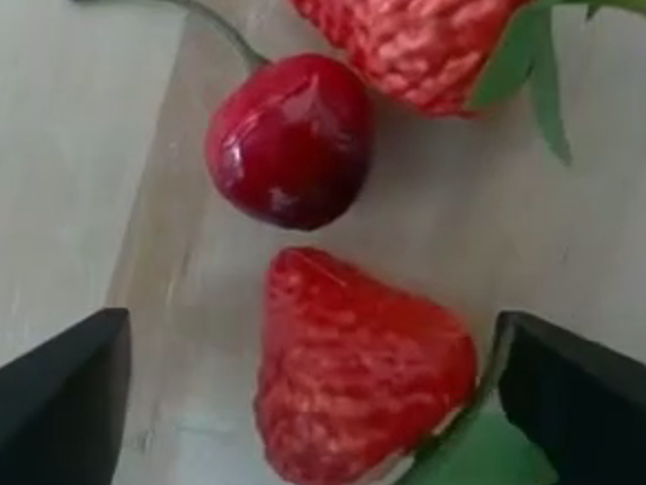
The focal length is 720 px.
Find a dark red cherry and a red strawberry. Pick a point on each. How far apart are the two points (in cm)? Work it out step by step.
Dark red cherry: pixel (290, 142), depth: about 9.8 cm
Red strawberry: pixel (359, 373), depth: about 9.4 cm
Gap in the image plane: about 3.2 cm
Depth gap = 9.8 - 9.4 = 0.4 cm
Total distance = sqrt(gap in the image plane^2 + depth gap^2) = sqrt(3.2^2 + 0.4^2) = 3.2 cm
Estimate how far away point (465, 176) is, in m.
0.12
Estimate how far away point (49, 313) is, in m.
0.12
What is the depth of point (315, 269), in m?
0.10
